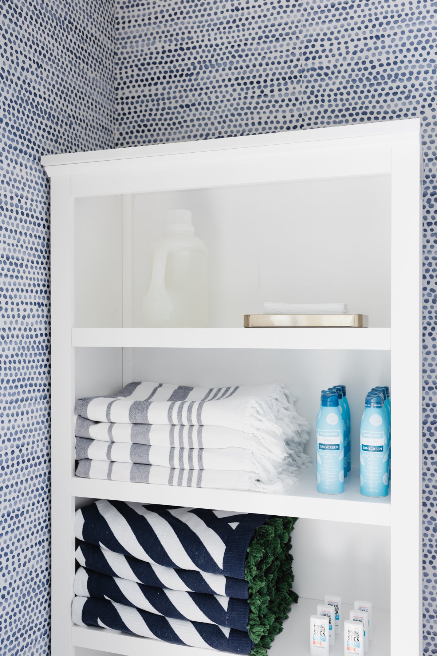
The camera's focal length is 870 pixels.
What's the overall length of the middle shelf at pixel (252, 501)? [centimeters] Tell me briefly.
61 cm or so.
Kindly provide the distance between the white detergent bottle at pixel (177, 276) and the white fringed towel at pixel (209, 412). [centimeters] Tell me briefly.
It comes to 28 cm.
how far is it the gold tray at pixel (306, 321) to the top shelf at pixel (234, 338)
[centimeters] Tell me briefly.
The distance is about 14 cm.
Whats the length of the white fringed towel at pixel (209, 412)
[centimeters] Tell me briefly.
Maybe 47 cm.
